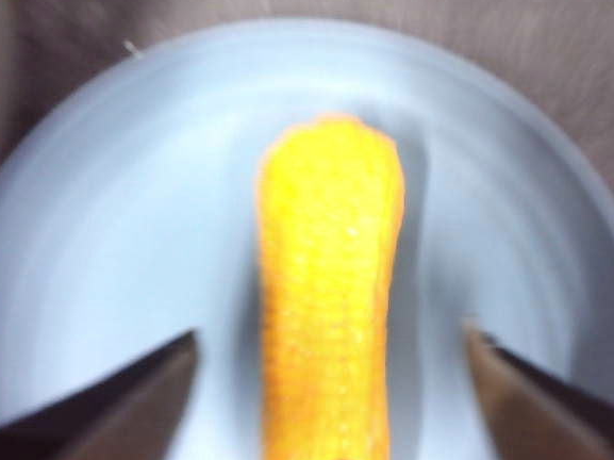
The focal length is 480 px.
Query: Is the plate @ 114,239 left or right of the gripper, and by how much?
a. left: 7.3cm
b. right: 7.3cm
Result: a. left: 7.3cm
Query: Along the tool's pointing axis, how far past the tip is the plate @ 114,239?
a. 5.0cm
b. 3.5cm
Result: b. 3.5cm
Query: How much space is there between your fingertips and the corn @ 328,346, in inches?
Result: 0.7in
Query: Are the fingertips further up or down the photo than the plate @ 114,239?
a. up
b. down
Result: b. down
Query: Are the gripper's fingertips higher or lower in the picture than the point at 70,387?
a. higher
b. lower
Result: a. higher
